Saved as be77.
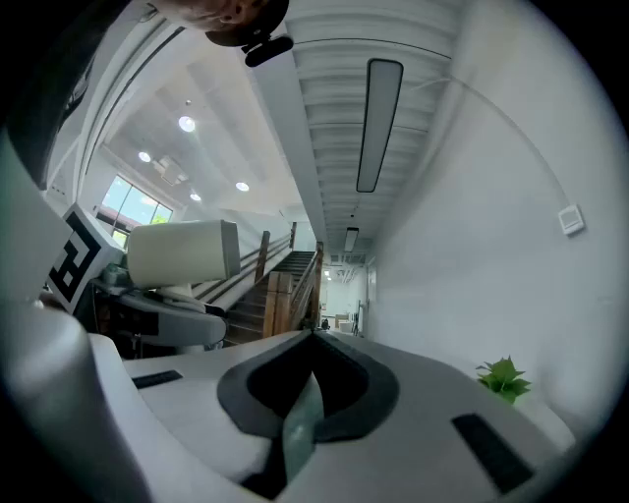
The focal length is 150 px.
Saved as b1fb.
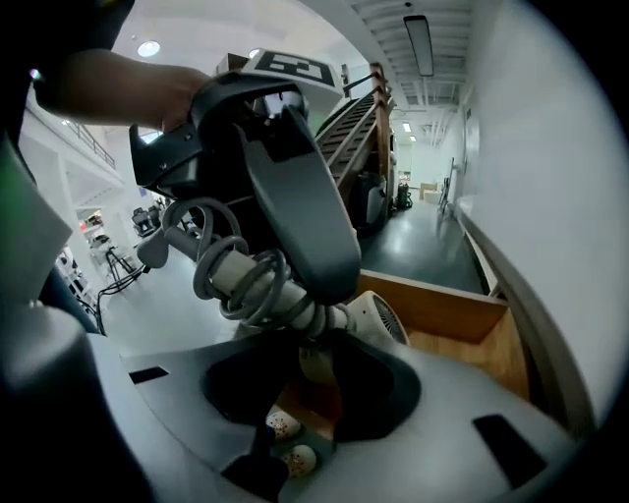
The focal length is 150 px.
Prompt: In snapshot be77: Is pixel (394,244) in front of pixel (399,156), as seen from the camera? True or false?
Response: false

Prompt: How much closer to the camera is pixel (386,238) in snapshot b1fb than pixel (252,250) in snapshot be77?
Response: 1.42 m

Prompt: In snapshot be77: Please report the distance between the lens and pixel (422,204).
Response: 1.31 m

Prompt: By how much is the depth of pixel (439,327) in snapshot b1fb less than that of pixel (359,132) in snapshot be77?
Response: 0.98 m

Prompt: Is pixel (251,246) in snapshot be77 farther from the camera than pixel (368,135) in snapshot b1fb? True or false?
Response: true

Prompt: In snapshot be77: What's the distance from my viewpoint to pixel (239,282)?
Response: 2.79 m

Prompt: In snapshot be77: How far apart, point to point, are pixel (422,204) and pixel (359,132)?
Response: 0.99 m

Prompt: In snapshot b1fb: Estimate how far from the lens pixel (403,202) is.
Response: 3.22 m

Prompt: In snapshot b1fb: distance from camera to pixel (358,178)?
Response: 1.54 m

